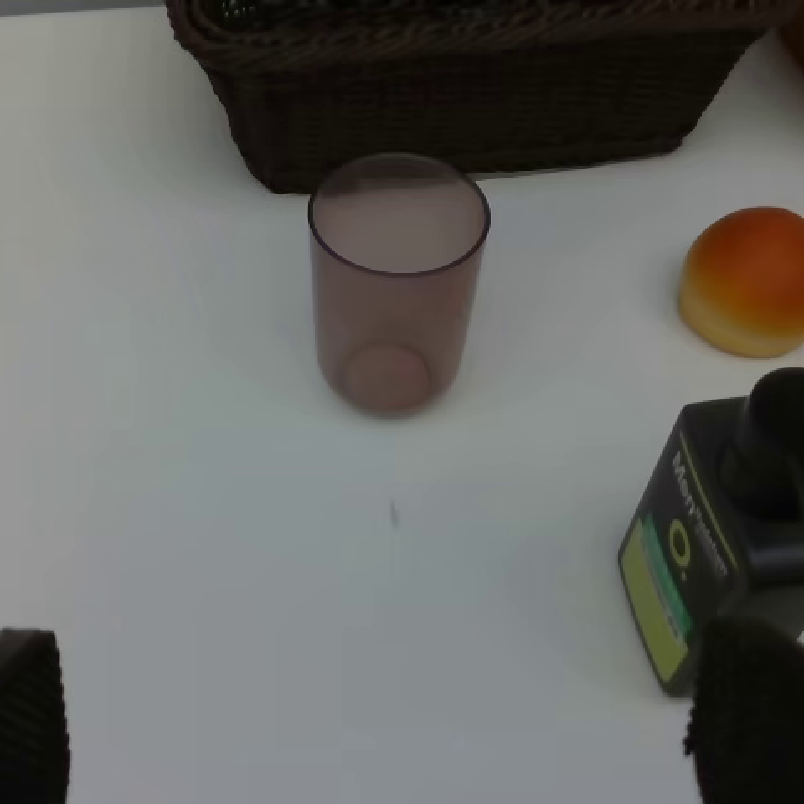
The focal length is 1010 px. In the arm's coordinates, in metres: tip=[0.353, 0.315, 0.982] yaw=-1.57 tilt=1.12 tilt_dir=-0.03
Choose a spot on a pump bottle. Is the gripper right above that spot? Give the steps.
Pump bottle: at (744, 528)
Where the gripper would land: below the image
Gap right in the image ≈ 0.112 m
Gap up in the image ≈ 0.100 m
Image right, in the arm's axes = (cos(yaw), sin(yaw)) = (cos(-1.57), sin(-1.57)) = (0.001, -1.000)
Image up, in the arm's axes = (-sin(yaw), cos(yaw)) = (1.000, 0.001)
Move = gap right × image right + gap up × image up = 0.112 × (0.001, -1.000) + 0.100 × (1.000, 0.001) = (0.100, -0.112) m
Target = tip + move = (0.353, 0.315) + (0.100, -0.112) = (0.453, 0.203) m
Distance to move = √(0.100² + (-0.112)²) = 0.150 m
Lined up (within 0.02 m)? 0.150 ≥ 0.02, so no
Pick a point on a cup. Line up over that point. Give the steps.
Cup: at (396, 282)
Where the gripper would land: below the image
Gap right in the image ≈ 0.020 m
Gap up in the image ≈ 0.206 m
Image right, in the arm's axes = (cos(yaw), sin(yaw)) = (cos(-1.57), sin(-1.57)) = (0.001, -1.000)
Image up, in the arm's axes = (-sin(yaw), cos(yaw)) = (1.000, 0.001)
Move = gap right × image right + gap up × image up = 0.020 × (0.001, -1.000) + 0.206 × (1.000, 0.001) = (0.206, -0.020) m
Target = tip + move = (0.353, 0.315) + (0.206, -0.020) = (0.559, 0.295) m
Distance to move = √(0.206² + (-0.020)²) = 0.207 m
Lined up before moving (within 0.02 m)? 0.207 ≥ 0.02, so no
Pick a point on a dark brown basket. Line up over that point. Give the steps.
Dark brown basket: at (476, 101)
Where the gripper would land: below the image
Gap right in the image ≈ 0.066 m
Gap up in the image ≈ 0.363 m
Image right, in the arm's axes = (cos(yaw), sin(yaw)) = (cos(-1.57), sin(-1.57)) = (0.001, -1.000)
Image up, in the arm's axes = (-sin(yaw), cos(yaw)) = (1.000, 0.001)
Move = gap right × image right + gap up × image up = 0.066 × (0.001, -1.000) + 0.363 × (1.000, 0.001) = (0.363, -0.066) m
Target = tip + move = (0.353, 0.315) + (0.363, -0.066) = (0.716, 0.249) m
Distance to move = √(0.363² + (-0.066)²) = 0.369 m
Lined up before moving (within 0.02 m)? 0.369 ≥ 0.02, so no
